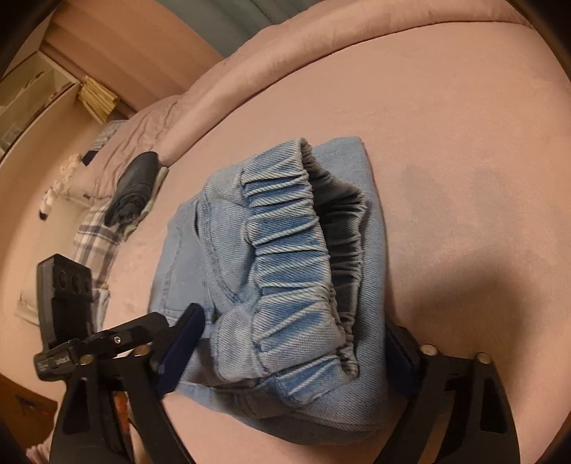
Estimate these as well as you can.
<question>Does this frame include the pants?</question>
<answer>yes</answer>
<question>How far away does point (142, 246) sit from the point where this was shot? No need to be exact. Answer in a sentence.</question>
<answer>That's 16in.</answer>
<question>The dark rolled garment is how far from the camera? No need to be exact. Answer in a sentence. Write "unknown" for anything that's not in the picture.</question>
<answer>It's roughly 19in from the lens.</answer>
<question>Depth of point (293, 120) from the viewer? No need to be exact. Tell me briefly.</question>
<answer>10in.</answer>
